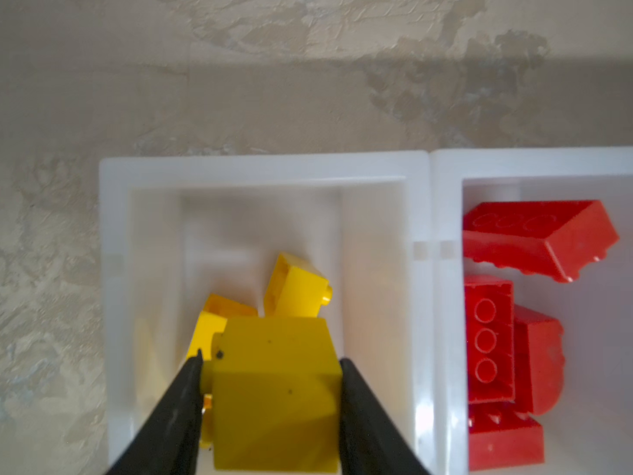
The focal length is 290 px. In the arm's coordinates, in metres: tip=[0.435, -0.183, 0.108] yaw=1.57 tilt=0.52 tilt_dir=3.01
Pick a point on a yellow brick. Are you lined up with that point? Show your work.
Yellow brick: pixel (277, 371)
Going straight down, the gripper lands at: (276, 376)
Error right in the image ≈ -0.001 m
Error up in the image ≈ 0.008 m
Image right, in the arm's axes = (cos(yaw), sin(yaw)) = (cos(1.57), sin(1.57)) = (0.001, 1.000)
Image up, in the arm's axes = (-sin(yaw), cos(yaw)) = (-1.000, 0.001)
Move = error right × image right + error up × image up = -0.001 × (0.001, 1.000) + 0.008 × (-1.000, 0.001) = (-0.008, -0.001) m
Target = tip + move = (0.435, -0.183) + (-0.008, -0.001) = (0.427, -0.184) m
Distance to move = √((-0.008)² + (-0.001)²) = 0.008 m
Lined up (within 0.02 m)? 0.008 < 0.02, so yes
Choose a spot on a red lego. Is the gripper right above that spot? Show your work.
Red lego: pixel (546, 238)
Going straight down, the gripper lands at: (276, 376)
Error right in the image ≈ 0.122 m
Error up in the image ≈ 0.040 m
Image right, in the arm's axes = (cos(yaw), sin(yaw)) = (cos(1.57), sin(1.57)) = (0.001, 1.000)
Image up, in the arm's axes = (-sin(yaw), cos(yaw)) = (-1.000, 0.001)
Move = error right × image right + error up × image up = 0.122 × (0.001, 1.000) + 0.040 × (-1.000, 0.001) = (-0.040, 0.122) m
Target = tip + move = (0.435, -0.183) + (-0.040, 0.122) = (0.395, -0.061) m
Distance to move = √((-0.040)² + 0.122²) = 0.128 m
Lined up (within 0.02 m)? 0.128 ≥ 0.02, so no
